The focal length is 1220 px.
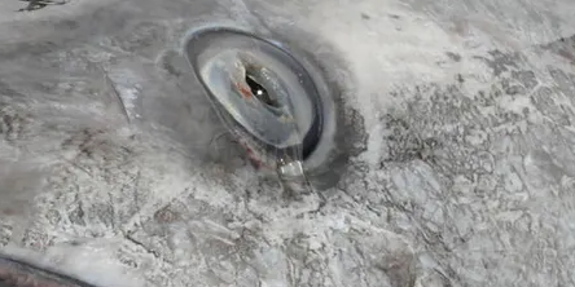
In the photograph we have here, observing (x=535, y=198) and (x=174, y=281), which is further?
(x=535, y=198)

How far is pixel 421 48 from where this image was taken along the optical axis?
48.1 inches

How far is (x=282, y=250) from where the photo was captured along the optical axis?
1.02 m

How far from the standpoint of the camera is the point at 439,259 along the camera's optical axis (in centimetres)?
110

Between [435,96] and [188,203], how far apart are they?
309mm

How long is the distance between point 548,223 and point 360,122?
209 millimetres

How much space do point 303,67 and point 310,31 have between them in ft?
0.16

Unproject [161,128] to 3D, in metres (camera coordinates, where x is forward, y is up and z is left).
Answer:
(1.03, 0.01, 0.11)

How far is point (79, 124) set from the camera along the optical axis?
100 cm

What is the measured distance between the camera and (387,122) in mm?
1150

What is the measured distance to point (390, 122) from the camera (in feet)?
3.78

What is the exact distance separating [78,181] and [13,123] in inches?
3.1

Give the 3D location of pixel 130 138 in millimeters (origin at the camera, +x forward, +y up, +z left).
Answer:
(1009, 4, 131)

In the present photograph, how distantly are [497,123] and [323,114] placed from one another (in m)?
0.19

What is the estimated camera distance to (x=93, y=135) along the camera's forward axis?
1.00 metres

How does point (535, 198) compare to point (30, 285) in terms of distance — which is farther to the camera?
point (535, 198)

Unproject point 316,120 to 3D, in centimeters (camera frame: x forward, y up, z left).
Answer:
(112, 2, -3)

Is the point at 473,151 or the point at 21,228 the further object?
the point at 473,151

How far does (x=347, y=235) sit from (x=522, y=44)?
0.36m

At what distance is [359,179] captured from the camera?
3.62 ft

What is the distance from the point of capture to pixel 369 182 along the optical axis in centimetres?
110
